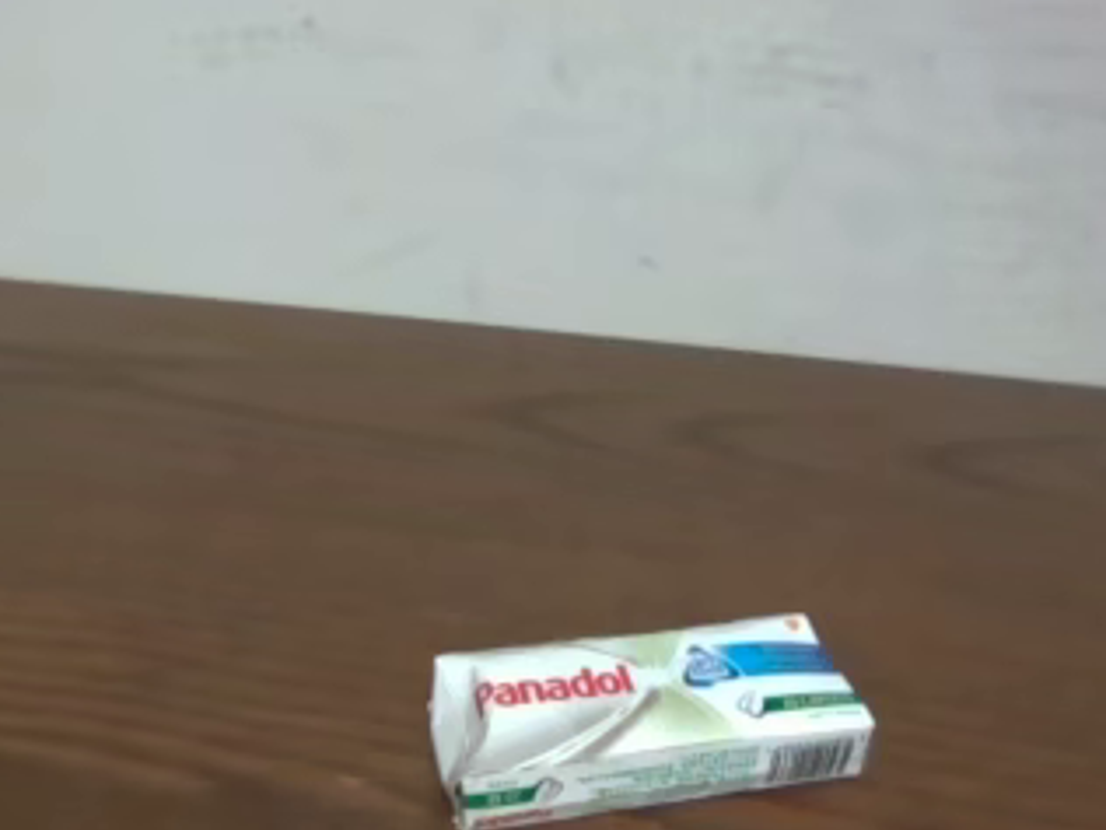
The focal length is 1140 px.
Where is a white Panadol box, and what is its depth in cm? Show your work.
Location: (586, 726)
Endpoints: (434, 747), (849, 685)
Size in pixels = √((849 − 434)² + (747 − 685)²) = 420 px
True size ≈ 12.3 cm
Distance from the camera = focal length × true size / size in pixels = 1140 × 12.3 / 420 = 33.4 cm
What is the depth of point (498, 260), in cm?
59.4
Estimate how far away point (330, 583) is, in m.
0.41
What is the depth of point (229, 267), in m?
0.61
